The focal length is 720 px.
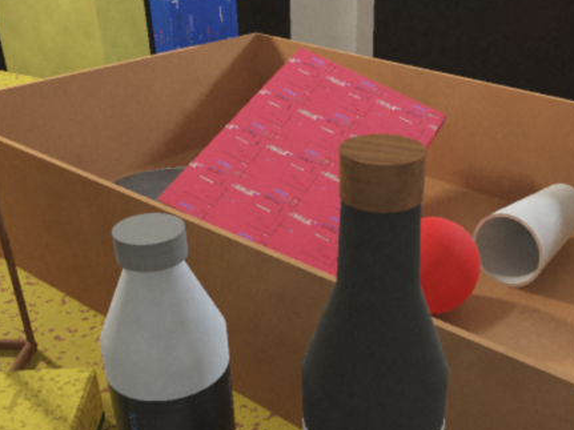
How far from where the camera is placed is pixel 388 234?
0.246 meters

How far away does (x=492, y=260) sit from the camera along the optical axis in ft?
2.012

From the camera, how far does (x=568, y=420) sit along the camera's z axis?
1.009 ft

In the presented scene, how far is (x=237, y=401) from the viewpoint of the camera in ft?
1.579

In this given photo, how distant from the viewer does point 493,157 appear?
74.4 cm

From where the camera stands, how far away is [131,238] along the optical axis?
1.021ft

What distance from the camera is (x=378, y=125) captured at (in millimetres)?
703

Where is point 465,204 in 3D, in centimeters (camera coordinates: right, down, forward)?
(18.6, -1.2, 74.4)

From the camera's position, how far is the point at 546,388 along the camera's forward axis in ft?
1.017

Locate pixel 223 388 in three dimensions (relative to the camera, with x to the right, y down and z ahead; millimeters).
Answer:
(-30, 82, 343)

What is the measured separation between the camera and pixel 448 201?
751 mm
